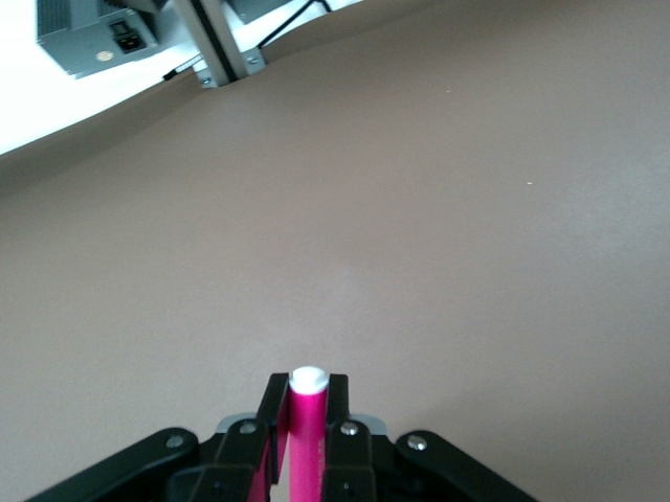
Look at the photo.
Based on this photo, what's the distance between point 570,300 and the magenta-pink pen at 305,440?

about 0.285 metres

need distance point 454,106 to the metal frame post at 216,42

about 0.257 metres

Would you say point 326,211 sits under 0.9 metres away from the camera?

yes

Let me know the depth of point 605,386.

about 0.312 metres

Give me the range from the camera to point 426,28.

about 0.465 metres

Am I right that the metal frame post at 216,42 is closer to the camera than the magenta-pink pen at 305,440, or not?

no

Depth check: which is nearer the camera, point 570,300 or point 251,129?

point 570,300

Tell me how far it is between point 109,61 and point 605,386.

about 0.641 metres

